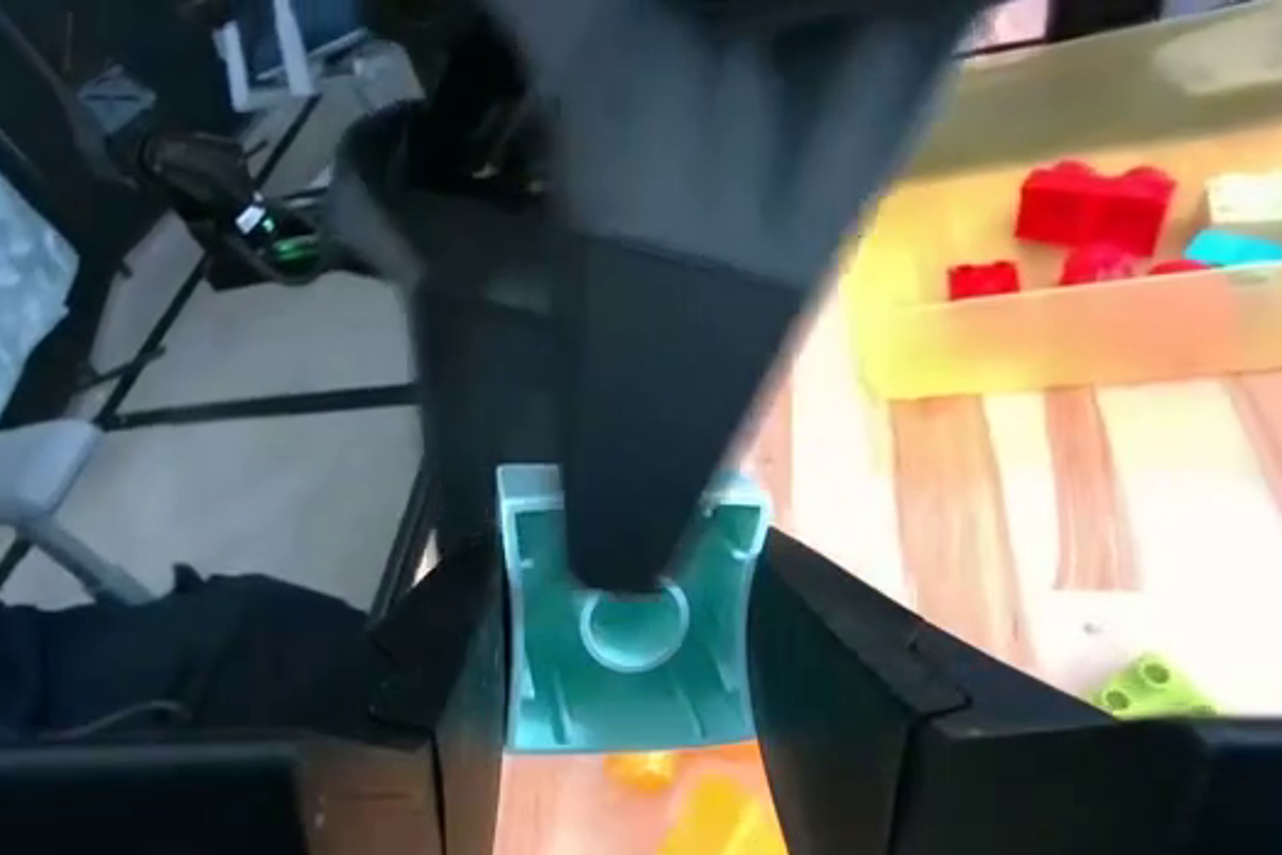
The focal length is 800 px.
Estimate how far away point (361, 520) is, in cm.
165.5
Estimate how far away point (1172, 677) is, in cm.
25.5
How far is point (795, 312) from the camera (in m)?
0.083
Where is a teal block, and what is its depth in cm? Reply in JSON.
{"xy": [1226, 248], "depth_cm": 35.3}
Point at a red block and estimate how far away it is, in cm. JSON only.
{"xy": [1099, 260], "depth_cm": 36.2}
